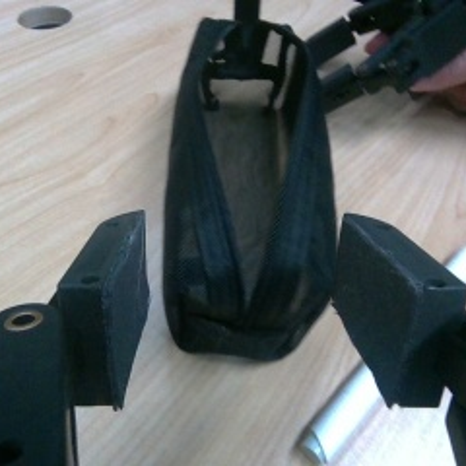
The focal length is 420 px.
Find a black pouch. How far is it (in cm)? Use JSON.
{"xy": [251, 199], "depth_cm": 25.1}
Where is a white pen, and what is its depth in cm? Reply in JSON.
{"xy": [348, 412], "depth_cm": 16.7}
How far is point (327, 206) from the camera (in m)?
0.165
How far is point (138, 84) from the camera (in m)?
0.323
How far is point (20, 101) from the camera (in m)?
0.304
